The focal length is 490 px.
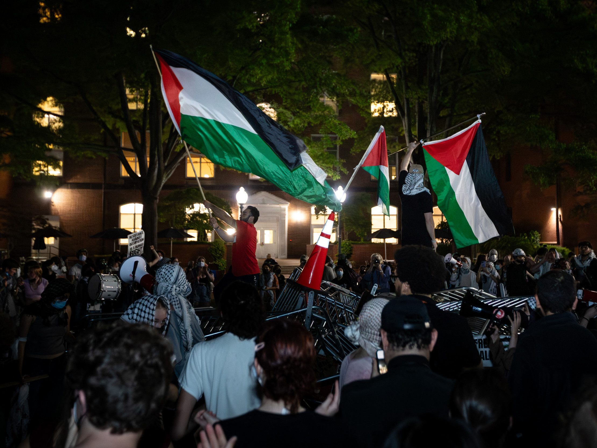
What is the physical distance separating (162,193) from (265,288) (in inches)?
833

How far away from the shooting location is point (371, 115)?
2443cm

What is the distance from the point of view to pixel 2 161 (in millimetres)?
19858

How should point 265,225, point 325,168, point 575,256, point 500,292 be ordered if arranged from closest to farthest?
point 500,292, point 575,256, point 325,168, point 265,225

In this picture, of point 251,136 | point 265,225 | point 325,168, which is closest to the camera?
point 251,136

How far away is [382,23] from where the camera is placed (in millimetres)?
19136

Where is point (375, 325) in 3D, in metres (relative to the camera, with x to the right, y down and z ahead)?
(0.48, 0.64, 3.07)

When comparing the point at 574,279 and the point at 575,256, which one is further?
the point at 575,256

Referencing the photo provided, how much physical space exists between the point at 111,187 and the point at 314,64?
20.7 m

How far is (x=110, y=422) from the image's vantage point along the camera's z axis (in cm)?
181

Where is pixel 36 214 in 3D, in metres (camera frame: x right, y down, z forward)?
(-16.53, -0.61, 31.15)

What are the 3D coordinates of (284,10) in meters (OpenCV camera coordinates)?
(-0.40, -6.17, 14.25)

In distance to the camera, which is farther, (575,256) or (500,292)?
(575,256)

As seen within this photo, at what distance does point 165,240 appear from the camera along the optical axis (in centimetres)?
3022

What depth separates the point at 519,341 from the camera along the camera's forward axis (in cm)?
334

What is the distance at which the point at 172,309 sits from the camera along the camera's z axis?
4.85 metres

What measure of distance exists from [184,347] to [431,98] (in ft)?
55.3

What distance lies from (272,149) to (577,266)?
31.7ft

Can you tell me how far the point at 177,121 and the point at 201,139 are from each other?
1.42ft

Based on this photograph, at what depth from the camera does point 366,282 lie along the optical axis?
14.8 m

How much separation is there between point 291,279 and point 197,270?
8525 millimetres

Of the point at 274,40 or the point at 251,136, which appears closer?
the point at 251,136

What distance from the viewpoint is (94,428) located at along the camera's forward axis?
1.85 metres
